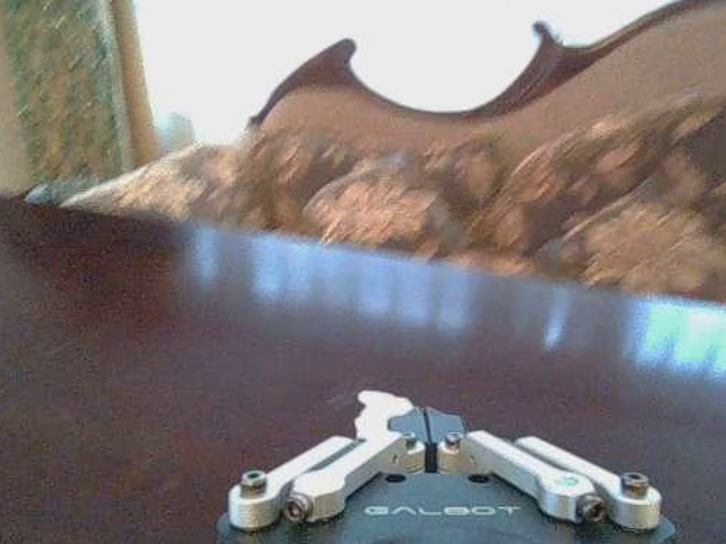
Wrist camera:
<question>Say the depth of the spot at pixel (151, 21).</question>
<answer>~253 cm</answer>
<question>please estimate depth for the spot at pixel (58, 524)</question>
<answer>~27 cm</answer>
<question>Please tell me the depth of the spot at pixel (231, 267) as seen from the camera.</question>
<answer>~53 cm</answer>
<question>Between the spot at pixel (664, 126) and the spot at pixel (537, 135), how far is it?</question>
<answer>~34 cm</answer>
<question>The spot at pixel (190, 25) or the spot at pixel (664, 126), farther from camera?</question>
<answer>the spot at pixel (190, 25)</answer>
